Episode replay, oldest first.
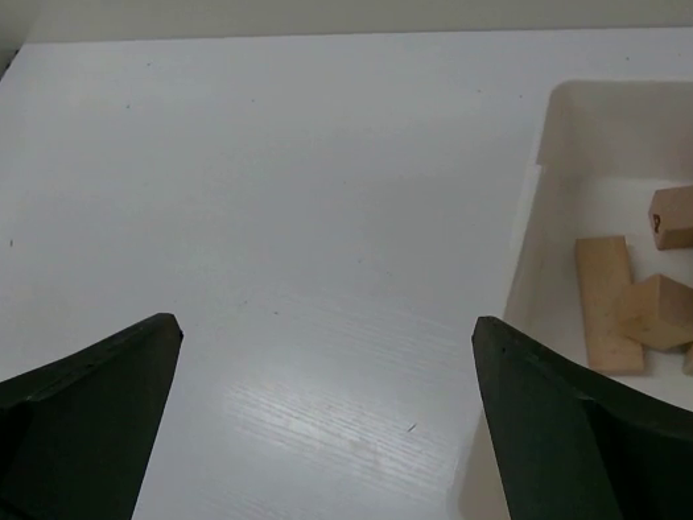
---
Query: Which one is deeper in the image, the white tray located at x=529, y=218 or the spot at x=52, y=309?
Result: the spot at x=52, y=309
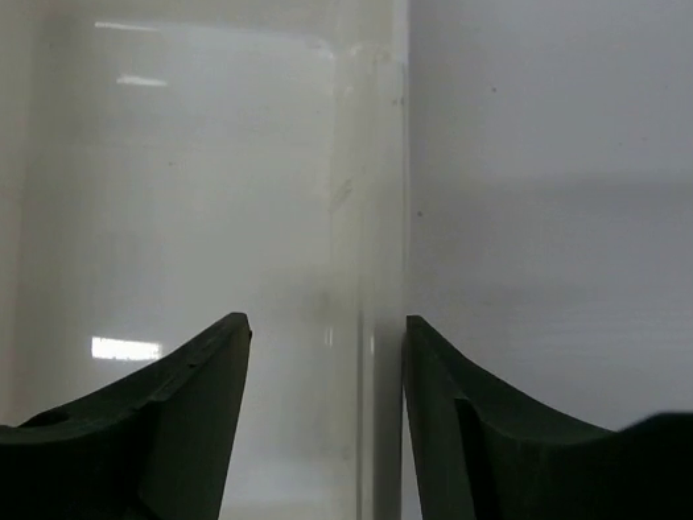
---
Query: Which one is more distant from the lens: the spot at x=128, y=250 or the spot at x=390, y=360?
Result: the spot at x=128, y=250
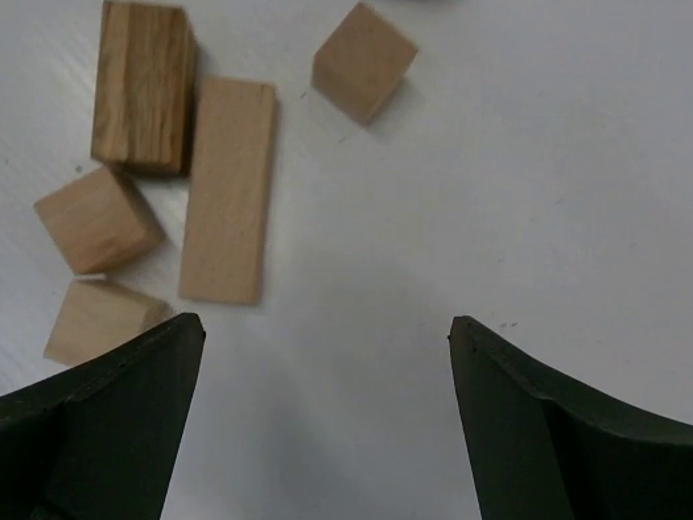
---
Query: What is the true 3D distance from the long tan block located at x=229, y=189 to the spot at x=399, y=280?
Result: 3.2 in
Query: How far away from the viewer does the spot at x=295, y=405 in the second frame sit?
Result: 8.4 in
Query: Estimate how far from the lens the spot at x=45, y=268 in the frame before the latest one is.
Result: 7.8 in
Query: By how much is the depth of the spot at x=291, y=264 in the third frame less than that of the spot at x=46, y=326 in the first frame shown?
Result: 11.8 in
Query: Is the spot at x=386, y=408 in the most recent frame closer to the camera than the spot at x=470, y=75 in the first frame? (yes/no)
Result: yes
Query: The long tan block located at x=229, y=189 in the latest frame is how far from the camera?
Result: 8.2 in
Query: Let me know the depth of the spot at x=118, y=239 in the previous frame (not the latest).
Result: 8.0 in
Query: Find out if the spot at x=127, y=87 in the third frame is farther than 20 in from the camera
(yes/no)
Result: no
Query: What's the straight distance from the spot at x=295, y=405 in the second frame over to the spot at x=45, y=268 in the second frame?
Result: 4.4 in
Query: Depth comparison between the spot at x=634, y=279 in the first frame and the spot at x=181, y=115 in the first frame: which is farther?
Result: the spot at x=181, y=115 in the first frame
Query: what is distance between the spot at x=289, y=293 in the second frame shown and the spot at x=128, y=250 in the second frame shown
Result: 2.6 in
